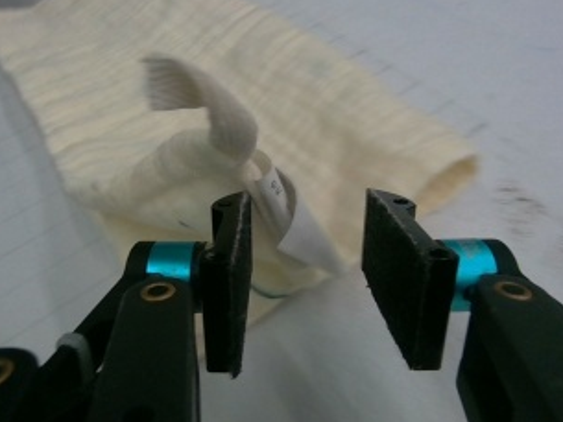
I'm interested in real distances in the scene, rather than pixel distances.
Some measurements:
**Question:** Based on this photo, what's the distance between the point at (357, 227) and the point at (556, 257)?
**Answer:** roughly 6.9 cm

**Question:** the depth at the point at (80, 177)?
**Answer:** roughly 17.7 cm

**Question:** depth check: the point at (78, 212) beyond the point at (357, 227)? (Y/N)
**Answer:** Y

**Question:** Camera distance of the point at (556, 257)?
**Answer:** roughly 14.1 cm

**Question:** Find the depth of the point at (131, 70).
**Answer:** roughly 23.3 cm

